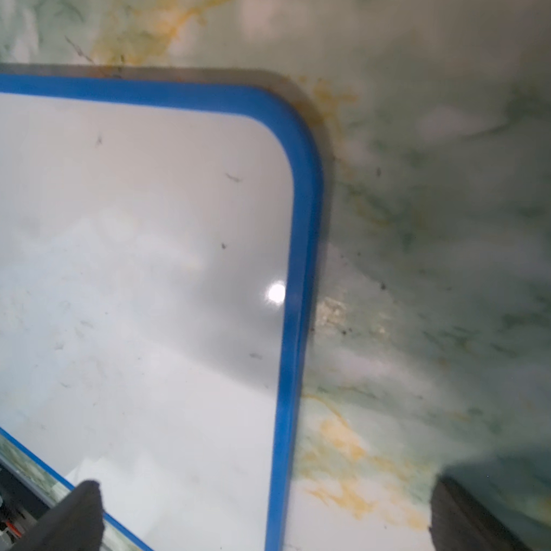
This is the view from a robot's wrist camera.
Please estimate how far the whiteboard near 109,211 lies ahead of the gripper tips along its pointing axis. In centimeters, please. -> About 5.8 cm along the axis.
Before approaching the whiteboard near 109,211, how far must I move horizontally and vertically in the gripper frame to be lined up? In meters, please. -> Shift 0.049 m left and 0.057 m up.
